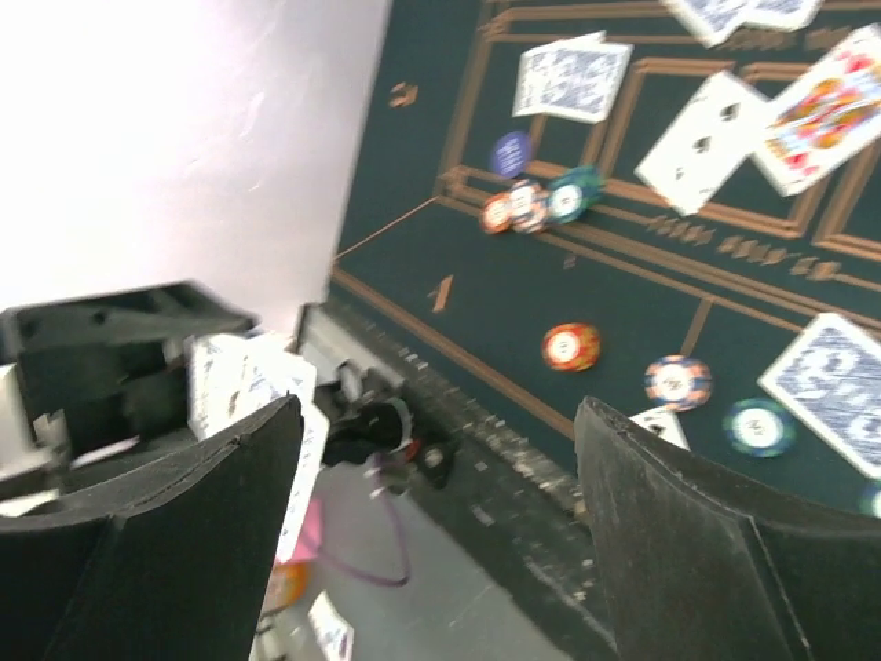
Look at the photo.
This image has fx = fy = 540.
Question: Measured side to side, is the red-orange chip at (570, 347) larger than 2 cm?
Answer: yes

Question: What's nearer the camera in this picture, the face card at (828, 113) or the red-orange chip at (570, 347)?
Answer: the face card

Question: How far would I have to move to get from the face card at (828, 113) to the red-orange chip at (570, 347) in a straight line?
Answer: 24.2 cm

